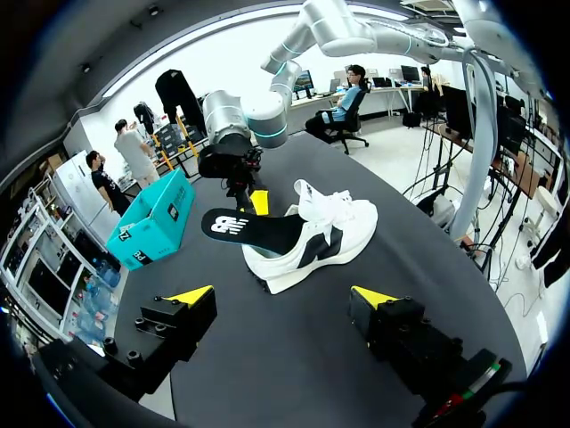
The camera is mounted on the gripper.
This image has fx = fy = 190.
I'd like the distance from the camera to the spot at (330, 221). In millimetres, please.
Close to 332 millimetres.
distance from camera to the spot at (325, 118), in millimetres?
The depth is 2132 millimetres.
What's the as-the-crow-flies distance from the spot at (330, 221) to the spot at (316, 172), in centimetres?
Just about 36.2 centimetres.
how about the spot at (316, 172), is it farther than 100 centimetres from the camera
No.
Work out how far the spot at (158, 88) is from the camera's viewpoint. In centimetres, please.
Its depth is about 138.3 centimetres.
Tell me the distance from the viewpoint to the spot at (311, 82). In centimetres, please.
I'd say 259.2 centimetres.
